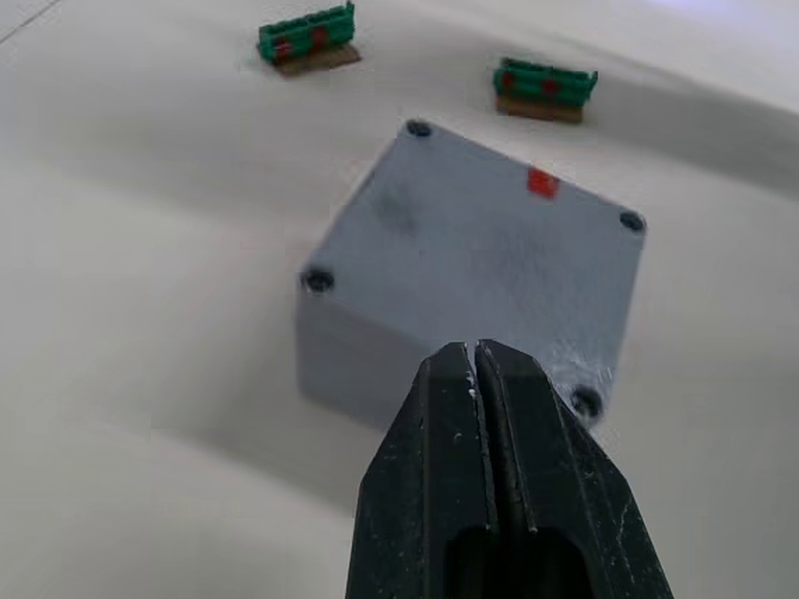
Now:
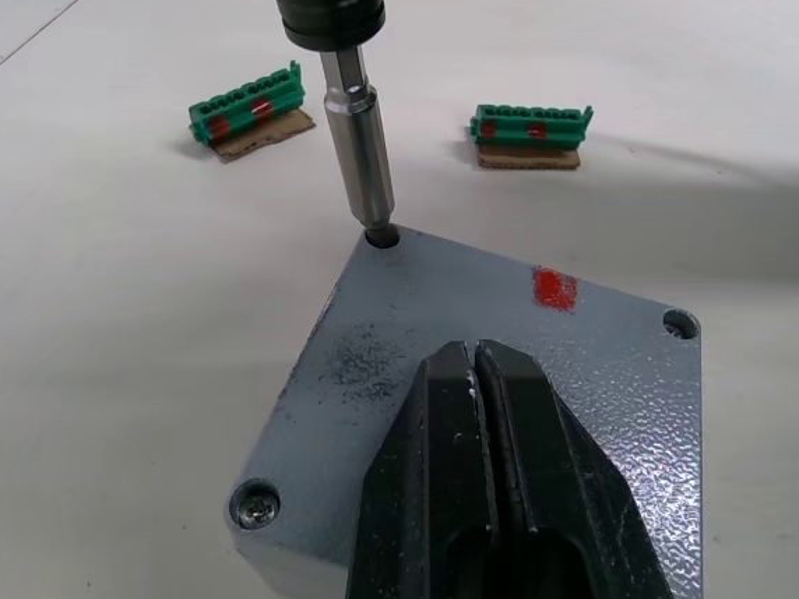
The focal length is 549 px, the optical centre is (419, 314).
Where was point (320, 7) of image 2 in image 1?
moved
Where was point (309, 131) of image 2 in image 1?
[355, 64]
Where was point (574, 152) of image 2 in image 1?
[579, 110]
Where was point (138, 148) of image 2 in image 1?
[211, 58]
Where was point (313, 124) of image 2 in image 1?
[359, 58]
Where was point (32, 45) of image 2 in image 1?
out of view
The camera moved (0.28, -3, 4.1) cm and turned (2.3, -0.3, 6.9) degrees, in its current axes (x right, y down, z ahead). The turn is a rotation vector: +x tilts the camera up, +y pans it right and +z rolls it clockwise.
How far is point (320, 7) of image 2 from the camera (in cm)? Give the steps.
Same point in image 1: it moved, so can't triangulate
Estimated depth ≈ 7.5 cm
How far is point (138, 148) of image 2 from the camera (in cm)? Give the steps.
Same point in image 1: (211, 58)
Lens distortion: small
Corrected for the turn = (211, 58) rotated by (-2.3, 0.3, -6.9) degrees = (190, 111)
Shift in x = 190 - 138 = 52 px
Pixels from centre = 190 - 419 = -229 px
Depth = (focal length * move right - pixels from centre * move ahead) / shift = (549 * 0.28 - (-229) * 4.1) / 52 = (153.72 - (-938.9)) / 52 = 1092.62 / 52 = 21.0 cm
